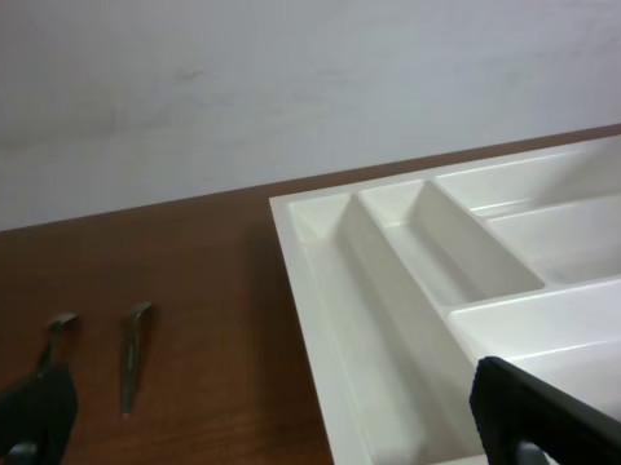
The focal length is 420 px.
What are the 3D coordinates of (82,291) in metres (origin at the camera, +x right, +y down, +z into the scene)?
(-0.239, 0.062, 0.420)

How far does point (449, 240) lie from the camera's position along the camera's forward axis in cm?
41.5

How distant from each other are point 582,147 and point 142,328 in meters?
0.504

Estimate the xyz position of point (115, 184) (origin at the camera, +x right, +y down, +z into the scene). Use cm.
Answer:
(-27.1, -6.7, 56.3)

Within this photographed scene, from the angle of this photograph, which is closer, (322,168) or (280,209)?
(280,209)

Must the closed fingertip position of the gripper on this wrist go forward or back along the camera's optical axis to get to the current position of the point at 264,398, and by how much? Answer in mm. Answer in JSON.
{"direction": "forward", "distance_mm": 195}

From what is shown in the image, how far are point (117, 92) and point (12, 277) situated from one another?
0.257m

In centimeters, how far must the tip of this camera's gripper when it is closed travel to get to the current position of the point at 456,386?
20.7

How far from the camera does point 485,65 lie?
0.598m

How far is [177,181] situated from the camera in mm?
580

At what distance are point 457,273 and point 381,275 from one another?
0.072m

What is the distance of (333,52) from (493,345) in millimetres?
411

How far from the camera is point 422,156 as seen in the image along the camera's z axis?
2.101 feet

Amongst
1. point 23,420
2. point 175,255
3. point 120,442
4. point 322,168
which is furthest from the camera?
point 322,168

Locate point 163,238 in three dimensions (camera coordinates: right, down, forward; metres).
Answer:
(-0.179, 0.007, 0.498)

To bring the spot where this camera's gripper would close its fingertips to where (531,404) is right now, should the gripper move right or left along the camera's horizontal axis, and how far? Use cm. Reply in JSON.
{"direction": "right", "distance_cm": 4.8}

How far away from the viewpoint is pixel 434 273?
396mm

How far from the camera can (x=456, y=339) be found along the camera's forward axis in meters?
0.263

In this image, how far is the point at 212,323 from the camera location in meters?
0.360

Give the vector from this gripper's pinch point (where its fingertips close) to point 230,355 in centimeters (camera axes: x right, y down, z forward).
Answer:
(-5.5, 6.3, 23.2)

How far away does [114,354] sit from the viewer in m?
0.337

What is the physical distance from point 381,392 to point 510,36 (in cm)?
52.7

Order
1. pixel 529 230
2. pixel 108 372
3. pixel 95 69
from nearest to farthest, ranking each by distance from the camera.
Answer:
pixel 108 372 → pixel 529 230 → pixel 95 69

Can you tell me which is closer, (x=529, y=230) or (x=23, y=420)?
(x=23, y=420)

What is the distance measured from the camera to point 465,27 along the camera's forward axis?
569 millimetres

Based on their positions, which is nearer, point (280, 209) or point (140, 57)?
point (280, 209)

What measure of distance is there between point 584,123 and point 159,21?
629 millimetres
